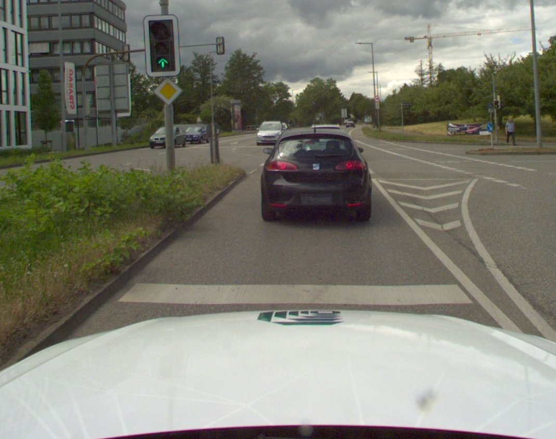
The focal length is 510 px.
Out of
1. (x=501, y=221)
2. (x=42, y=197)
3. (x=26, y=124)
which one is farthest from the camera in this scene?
(x=26, y=124)

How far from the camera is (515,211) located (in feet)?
27.8

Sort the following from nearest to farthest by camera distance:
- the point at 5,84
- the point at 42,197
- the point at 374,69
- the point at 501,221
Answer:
1. the point at 42,197
2. the point at 501,221
3. the point at 5,84
4. the point at 374,69

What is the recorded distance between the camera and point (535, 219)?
7825mm

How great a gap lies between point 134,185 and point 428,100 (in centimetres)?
6542

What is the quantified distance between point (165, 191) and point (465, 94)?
42353 mm

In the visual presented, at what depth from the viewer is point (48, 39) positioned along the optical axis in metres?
61.9

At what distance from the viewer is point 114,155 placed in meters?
27.8

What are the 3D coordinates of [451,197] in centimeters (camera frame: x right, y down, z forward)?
(346, -45, 1008)

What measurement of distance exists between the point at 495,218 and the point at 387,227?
6.03 feet

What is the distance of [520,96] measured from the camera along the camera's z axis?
34.5 meters

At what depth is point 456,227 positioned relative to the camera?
7.30 meters

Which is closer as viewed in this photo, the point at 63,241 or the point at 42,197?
the point at 63,241

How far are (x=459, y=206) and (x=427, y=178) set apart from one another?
4.69 m

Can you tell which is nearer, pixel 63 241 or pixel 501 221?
pixel 63 241

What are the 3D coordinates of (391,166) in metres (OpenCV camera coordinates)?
(3.94, -1.83, 17.28)

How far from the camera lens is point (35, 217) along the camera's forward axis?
6006mm

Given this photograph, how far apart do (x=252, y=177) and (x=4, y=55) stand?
3756 centimetres

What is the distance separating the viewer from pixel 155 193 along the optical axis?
284 inches

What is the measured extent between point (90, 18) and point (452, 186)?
62225 millimetres

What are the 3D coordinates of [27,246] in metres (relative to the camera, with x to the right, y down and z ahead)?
(-2.54, 0.24, 5.39)

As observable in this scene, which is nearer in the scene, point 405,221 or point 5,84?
point 405,221

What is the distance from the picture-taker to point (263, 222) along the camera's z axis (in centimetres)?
779
